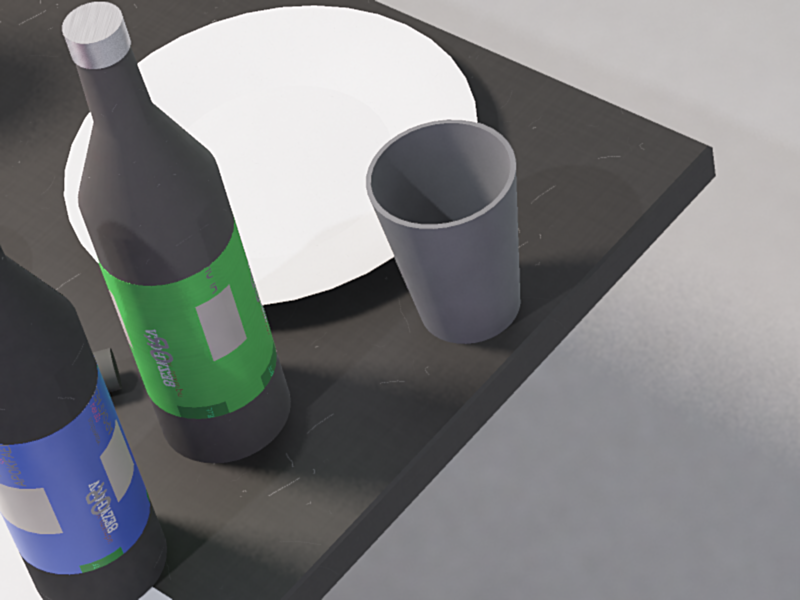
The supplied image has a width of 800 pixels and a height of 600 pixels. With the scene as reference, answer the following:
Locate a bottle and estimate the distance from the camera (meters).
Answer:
[172, 257], 1.357 meters

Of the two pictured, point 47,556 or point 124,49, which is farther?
point 47,556

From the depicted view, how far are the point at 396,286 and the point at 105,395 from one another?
0.258 m

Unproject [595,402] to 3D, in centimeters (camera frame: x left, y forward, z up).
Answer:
(-19.2, 258.6, -10.1)

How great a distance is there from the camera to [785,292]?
2639 millimetres

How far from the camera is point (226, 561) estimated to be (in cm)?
143.2

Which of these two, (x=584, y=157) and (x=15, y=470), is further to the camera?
(x=584, y=157)

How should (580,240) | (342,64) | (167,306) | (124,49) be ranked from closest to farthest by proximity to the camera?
(124,49) → (167,306) → (580,240) → (342,64)

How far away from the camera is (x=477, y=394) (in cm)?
148.3

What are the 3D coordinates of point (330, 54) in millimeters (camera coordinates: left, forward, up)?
(44, 1677, 157)

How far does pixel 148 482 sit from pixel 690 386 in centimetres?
118.0

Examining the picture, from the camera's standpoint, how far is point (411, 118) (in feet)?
5.340

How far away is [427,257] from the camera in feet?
4.735

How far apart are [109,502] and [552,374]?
1.289 metres

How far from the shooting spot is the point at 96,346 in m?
1.556

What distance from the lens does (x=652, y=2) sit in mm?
2960

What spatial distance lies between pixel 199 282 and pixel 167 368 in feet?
0.225

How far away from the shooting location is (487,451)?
2.568 metres
